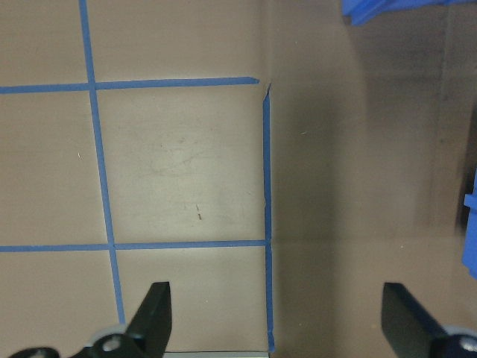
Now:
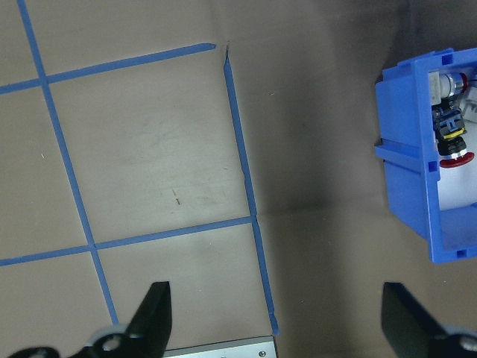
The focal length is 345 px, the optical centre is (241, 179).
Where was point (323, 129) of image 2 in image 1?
[345, 171]
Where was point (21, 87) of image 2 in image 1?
[69, 89]
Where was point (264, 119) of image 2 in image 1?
[292, 154]
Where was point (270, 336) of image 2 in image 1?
[266, 352]
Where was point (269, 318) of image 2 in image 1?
[266, 335]
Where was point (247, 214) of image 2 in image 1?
[262, 237]
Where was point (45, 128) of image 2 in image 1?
[86, 131]
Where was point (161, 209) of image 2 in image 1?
[182, 221]
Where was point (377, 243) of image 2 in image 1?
[377, 281]
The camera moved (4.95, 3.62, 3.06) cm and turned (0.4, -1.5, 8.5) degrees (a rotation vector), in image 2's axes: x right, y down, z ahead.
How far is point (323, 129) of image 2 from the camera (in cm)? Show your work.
In image 1: (345, 171)
Lens distortion: small
Without the rotation = (345, 171) rotated by (-0.4, 1.5, -8.5) degrees = (353, 157)
Shift in x = 353 − 323 = 30 px
Pixels from centre = 353 − 241 = 112 px
Depth = (focal length × move right − pixels from centre × move ahead) / shift = (345 × 4.95 − 112 × 3.06) / 30 = (1707.75 − 342.72) / 30 = 1365.03 / 30 = 45.5 cm
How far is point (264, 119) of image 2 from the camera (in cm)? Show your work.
In image 1: (292, 154)
Lens distortion: small
Without the rotation = (292, 154) rotated by (-0.4, 1.5, -8.5) degrees = (297, 148)
Shift in x = 297 − 264 = 33 px
Pixels from centre = 297 − 241 = 56 px
Depth = (focal length × move right − pixels from centre × move ahead) / shift = (345 × 4.95 − 56 × 3.06) / 33 = (1707.75 − 171.36) / 33 = 1536.39 / 33 = 46.6 cm
